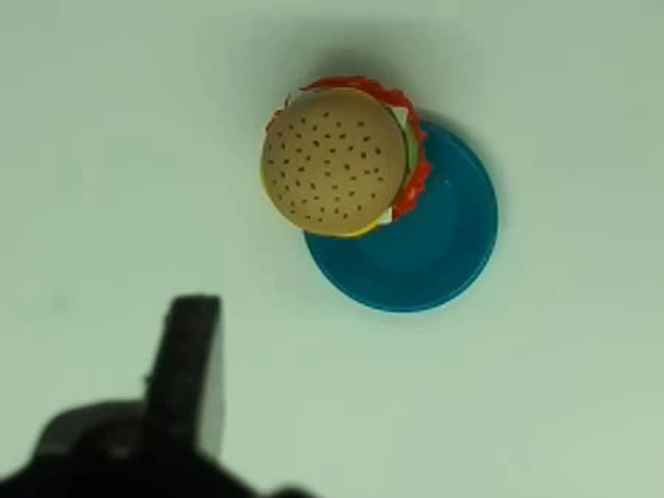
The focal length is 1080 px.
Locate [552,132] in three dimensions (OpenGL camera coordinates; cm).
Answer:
(10.7, 5.7, -53.0)

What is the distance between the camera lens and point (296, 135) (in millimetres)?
484

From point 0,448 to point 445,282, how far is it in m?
0.281

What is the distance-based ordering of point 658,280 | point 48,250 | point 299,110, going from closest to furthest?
point 299,110
point 658,280
point 48,250

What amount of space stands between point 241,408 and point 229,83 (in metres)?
0.177

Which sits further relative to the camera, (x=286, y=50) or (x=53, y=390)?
(x=53, y=390)

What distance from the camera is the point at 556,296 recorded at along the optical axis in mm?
547

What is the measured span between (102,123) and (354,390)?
196 mm

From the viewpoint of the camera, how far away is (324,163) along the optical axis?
48.1 centimetres

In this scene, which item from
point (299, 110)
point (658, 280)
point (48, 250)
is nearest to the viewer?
point (299, 110)

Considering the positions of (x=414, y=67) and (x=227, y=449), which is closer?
(x=414, y=67)

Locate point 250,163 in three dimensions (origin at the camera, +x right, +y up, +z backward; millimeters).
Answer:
(-43, 45, -563)

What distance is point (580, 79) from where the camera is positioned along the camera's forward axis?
522 mm

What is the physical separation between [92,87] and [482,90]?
206 millimetres

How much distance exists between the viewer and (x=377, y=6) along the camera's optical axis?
53.3 cm

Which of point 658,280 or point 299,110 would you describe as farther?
point 658,280

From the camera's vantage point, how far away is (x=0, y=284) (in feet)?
1.997

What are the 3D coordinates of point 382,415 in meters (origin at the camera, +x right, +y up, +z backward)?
(0.026, -0.088, -0.579)

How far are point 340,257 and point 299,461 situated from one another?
0.391ft

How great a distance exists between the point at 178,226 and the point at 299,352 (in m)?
0.093

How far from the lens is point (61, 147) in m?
0.583

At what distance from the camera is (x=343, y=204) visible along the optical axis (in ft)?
1.595

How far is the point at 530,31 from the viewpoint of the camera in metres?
0.522
